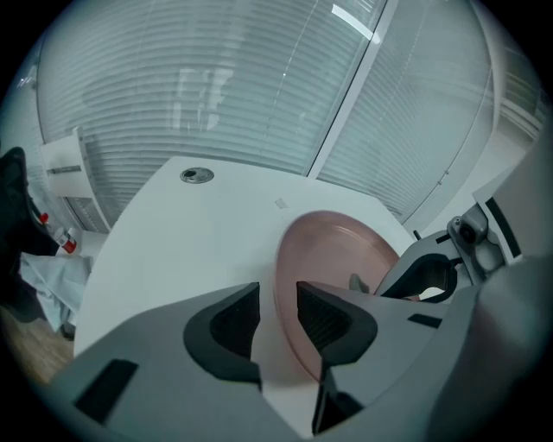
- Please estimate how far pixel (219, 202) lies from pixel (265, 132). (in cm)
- About 23.1 centimetres
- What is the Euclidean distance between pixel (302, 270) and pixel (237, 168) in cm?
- About 25.9 centimetres
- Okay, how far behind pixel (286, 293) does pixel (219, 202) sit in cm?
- About 7.7 centimetres
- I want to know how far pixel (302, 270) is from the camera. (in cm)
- About 14.9 centimetres
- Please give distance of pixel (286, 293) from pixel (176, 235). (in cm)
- About 14.0 centimetres
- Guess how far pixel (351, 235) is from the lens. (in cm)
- About 22.1 centimetres
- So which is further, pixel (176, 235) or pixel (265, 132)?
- Pixel (265, 132)
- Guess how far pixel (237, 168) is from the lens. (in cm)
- About 28.6 centimetres
